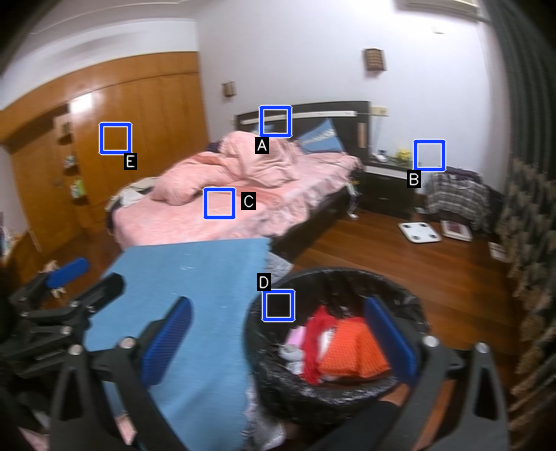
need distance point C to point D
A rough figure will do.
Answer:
Approximately 3 ft.
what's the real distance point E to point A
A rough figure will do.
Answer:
approx 8 ft
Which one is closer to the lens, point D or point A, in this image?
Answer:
Point D, by the look of it.
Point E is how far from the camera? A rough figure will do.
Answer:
7 ft, roughly.
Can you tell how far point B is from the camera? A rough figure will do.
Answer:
Depth: 5 ft.
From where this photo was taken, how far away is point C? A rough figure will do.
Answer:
Somewhere near 4 ft.
